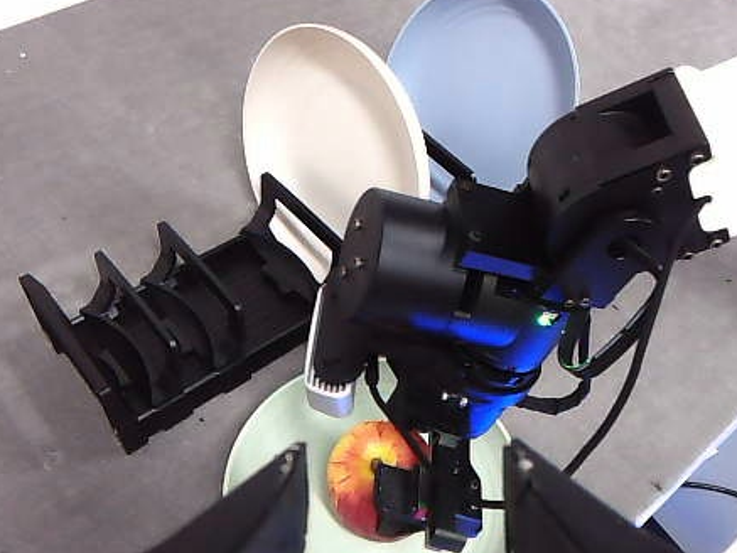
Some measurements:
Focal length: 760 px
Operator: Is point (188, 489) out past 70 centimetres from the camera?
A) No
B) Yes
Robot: A
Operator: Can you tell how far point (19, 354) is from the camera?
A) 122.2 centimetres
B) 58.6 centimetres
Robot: B
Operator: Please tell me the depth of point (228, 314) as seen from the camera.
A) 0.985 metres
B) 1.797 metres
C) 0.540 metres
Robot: C
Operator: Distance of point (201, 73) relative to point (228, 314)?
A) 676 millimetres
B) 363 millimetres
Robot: B
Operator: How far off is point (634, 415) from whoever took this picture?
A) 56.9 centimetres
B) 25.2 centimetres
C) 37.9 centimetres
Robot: A
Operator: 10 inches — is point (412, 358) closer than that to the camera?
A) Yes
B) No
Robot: B
